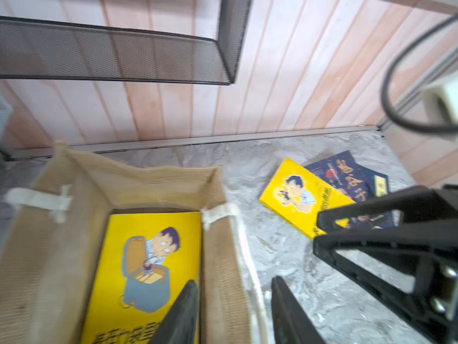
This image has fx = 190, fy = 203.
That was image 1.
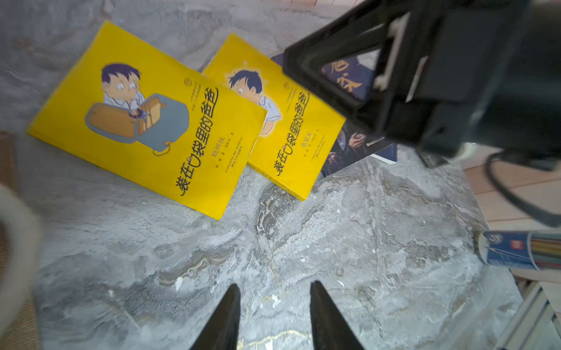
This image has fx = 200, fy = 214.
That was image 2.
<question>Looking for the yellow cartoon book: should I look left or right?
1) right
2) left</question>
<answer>2</answer>
